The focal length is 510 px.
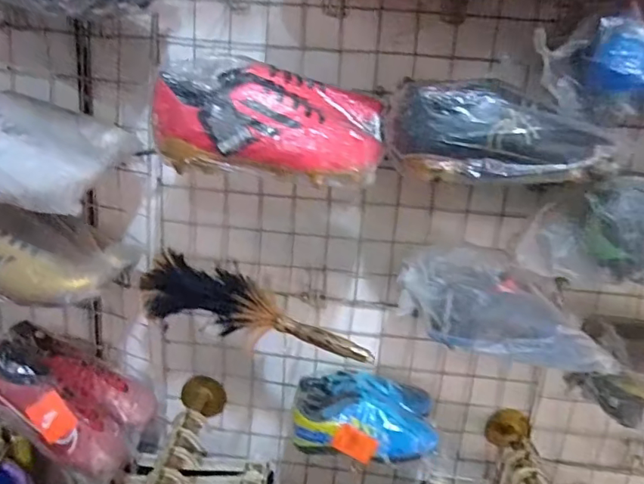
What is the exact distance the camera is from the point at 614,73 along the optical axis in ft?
1.704

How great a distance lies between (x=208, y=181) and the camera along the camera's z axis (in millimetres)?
733

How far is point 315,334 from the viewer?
2.043 ft

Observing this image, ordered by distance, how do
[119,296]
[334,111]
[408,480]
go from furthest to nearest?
[408,480]
[119,296]
[334,111]

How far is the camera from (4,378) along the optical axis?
0.651m

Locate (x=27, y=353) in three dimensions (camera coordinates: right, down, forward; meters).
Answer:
(-0.395, 0.150, 0.687)

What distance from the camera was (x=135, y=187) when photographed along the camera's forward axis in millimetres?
754

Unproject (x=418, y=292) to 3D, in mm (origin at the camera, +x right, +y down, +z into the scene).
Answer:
(119, 62, 631)

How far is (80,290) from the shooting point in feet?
1.978

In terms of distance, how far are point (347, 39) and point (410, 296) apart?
1.134 ft

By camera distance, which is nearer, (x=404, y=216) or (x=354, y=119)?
(x=354, y=119)

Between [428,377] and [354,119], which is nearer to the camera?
[354,119]

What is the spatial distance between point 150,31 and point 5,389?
19.50 inches

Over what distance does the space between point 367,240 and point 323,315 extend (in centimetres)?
13.8

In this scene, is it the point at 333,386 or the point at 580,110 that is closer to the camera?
the point at 580,110

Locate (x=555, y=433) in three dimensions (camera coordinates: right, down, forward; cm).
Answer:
(37.0, 30.4, 81.3)

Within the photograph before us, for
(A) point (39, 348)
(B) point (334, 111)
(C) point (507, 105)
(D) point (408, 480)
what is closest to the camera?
(C) point (507, 105)

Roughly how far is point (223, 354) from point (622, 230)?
0.587 metres

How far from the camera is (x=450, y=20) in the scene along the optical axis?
65.7 centimetres

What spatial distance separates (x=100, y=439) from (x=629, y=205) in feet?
2.370

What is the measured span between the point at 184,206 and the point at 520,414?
617mm

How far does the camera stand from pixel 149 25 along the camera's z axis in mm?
666

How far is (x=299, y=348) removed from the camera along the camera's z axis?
817mm
